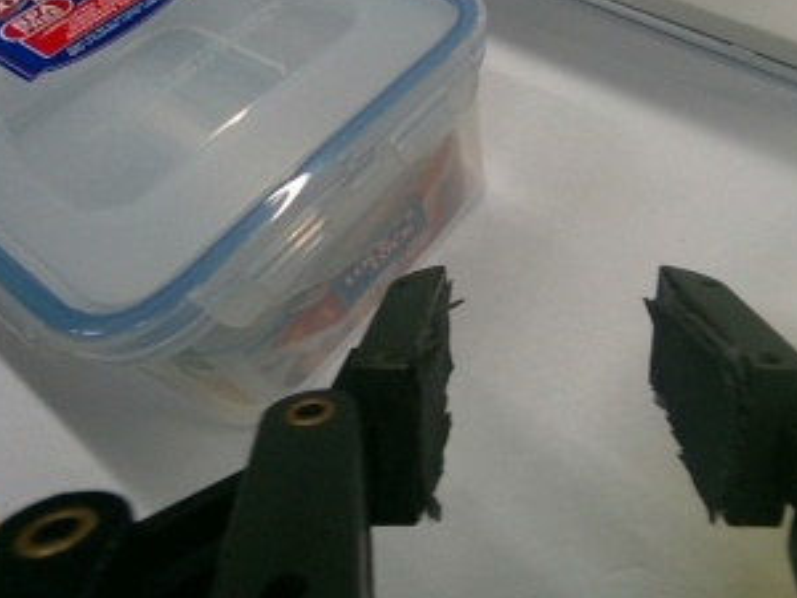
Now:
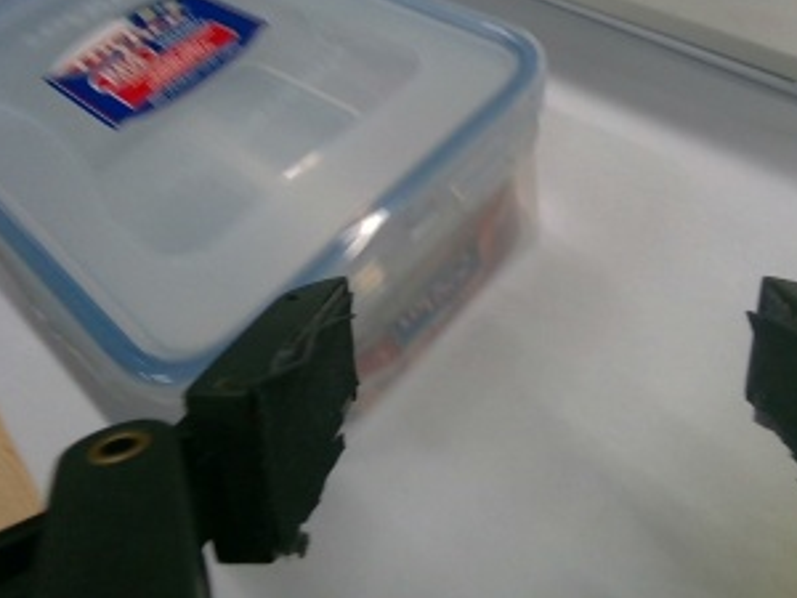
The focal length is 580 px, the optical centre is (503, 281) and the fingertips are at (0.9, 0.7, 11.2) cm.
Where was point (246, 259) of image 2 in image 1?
[177, 214]
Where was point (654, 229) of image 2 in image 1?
[597, 188]
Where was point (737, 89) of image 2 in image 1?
[676, 51]
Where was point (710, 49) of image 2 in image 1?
[651, 12]
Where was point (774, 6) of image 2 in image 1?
out of view
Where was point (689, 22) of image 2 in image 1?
out of view
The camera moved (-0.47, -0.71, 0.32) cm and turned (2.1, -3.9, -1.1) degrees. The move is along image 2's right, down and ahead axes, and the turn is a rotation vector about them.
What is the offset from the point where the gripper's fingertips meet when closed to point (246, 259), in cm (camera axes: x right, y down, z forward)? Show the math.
Match in image 1: (177, 214)
Lens distortion: small, but the point shifts too little to triangulate reliably
Depth by eye ≈ 14.6 cm
Right of the camera = (x - centre x) × depth / focal length = (246 - 503) × 14.6 / 580 = -6.5 cm
Down from the camera = (y - centre y) × depth / focal length = (259 - 281) × 14.6 / 580 = -0.6 cm
From the fingertips = (right, down, depth) - fingertips = (-6.5, -0.6, 14.6) - (0.9, 0.7, 11.2) = (-7.4, -1.3, 3.4) cm
Between the fingers? no
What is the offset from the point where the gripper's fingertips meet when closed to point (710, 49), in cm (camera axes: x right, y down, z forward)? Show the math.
Match in image 1: (651, 12)
Lens distortion: small
Corrected for the turn = (651, 12) rotated by (-2.1, 3.9, 1.1) degrees = (696, 36)
Disparity in x = 696 - 710 = -14 px
Pixels from centre = 696 - 503 = 193 px
Depth = (focal length × move right - pixels from centre × move ahead) / disparity = (580 × (-0.47) - 193 × 0.32) / (-14) = (-272.6 - 61.76) / (-14) = -334.36 / (-14) = 23.9 cm
Right of the camera = (x - centre x) × depth / focal length = (710 - 503) × 23.9 / 580 = 8.5 cm
Down from the camera = (y - centre y) × depth / focal length = (49 - 281) × 23.9 / 580 = -9.6 cm
From the fingertips = (right, down, depth) - fingertips = (8.5, -9.6, 23.9) - (0.9, 0.7, 11.2) = (7.6, -10.3, 12.7) cm
Between the fingers? no
